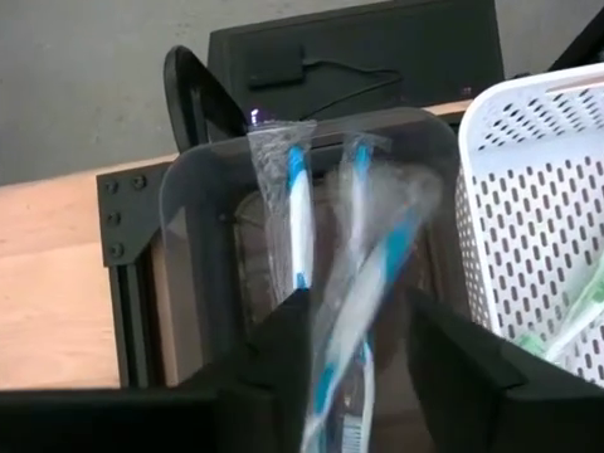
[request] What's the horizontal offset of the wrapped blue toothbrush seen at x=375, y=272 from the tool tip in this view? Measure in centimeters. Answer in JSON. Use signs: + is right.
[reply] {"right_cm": 2}
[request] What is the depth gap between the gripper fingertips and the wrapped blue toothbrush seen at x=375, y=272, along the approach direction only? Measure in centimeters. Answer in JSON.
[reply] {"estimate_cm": 9}
